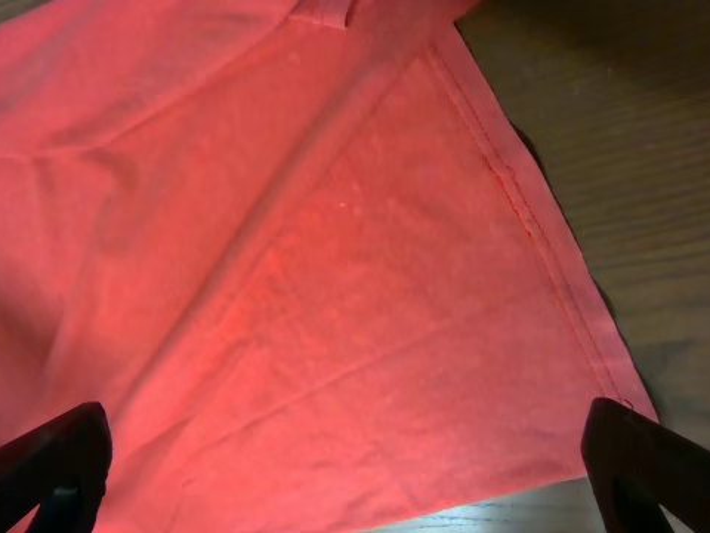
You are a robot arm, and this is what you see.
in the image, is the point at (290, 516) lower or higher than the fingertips In the image, the point at (290, 516) appears lower than the fingertips.
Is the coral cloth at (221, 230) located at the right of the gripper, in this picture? No
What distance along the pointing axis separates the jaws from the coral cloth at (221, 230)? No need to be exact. 0.20 meters along the approach axis.
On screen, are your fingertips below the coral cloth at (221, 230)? Yes.
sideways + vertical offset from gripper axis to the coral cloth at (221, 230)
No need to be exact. Go 0.07 meters left and 0.03 meters down.
